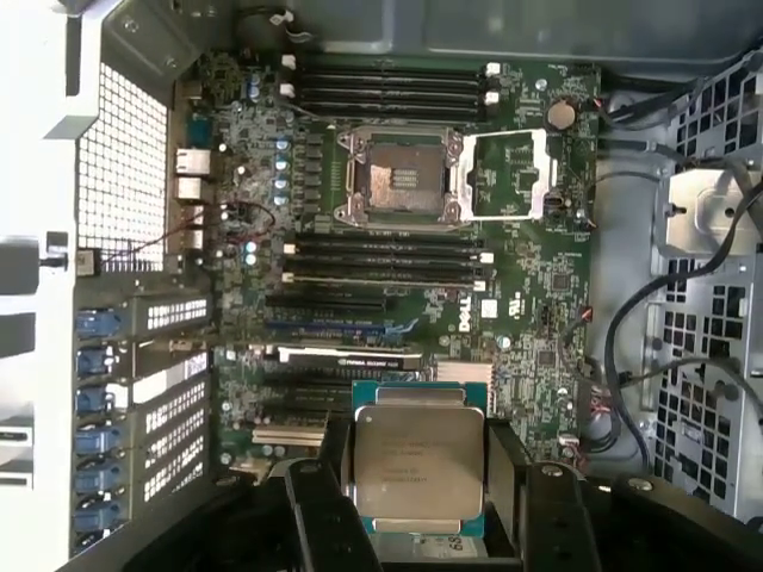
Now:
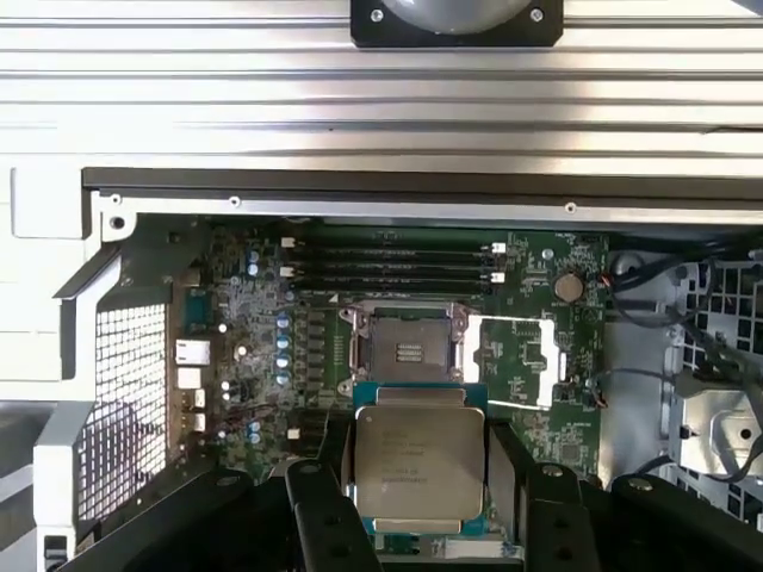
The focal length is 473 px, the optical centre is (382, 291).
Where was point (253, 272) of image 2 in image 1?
[254, 95]
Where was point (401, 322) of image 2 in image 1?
[397, 147]
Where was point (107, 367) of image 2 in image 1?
[110, 123]
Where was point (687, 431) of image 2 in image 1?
[673, 210]
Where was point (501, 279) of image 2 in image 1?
[494, 100]
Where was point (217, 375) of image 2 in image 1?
[216, 200]
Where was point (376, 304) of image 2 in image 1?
[373, 130]
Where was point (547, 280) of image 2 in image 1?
[541, 110]
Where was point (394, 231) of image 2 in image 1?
[391, 60]
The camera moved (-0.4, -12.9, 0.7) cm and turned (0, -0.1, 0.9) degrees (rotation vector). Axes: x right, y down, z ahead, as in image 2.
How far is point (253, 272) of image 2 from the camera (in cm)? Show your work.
In image 1: (254, 95)
Lens distortion: small
With the camera's turn undone = (254, 95) rotated by (0, 0.1, -0.9) degrees = (252, 97)
Parallax in y = 97 - 272 = -175 px
Pixels from centre = 97 - 291 = -194 px
Depth = (focal length × move down - pixels from centre × move ahead) / parallax = (473 × (-12.9) - (-194) × 0.7) / (-175) = (-6101.7 - (-135.8)) / (-175) = -5965.9 / (-175) = 34.1 cm
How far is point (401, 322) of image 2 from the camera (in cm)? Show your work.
In image 1: (397, 147)
Lens distortion: small
With the camera's turn undone = (397, 147) rotated by (0, 0.1, -0.9) degrees = (396, 147)
Parallax in y = 147 - 322 = -175 px
Pixels from centre = 147 - 291 = -144 px
Depth = (focal length × move down - pixels from centre × move ahead) / parallax = (473 × (-12.9) - (-144) × 0.7) / (-175) = (-6101.7 - (-100.8)) / (-175) = -6000.9 / (-175) = 34.3 cm
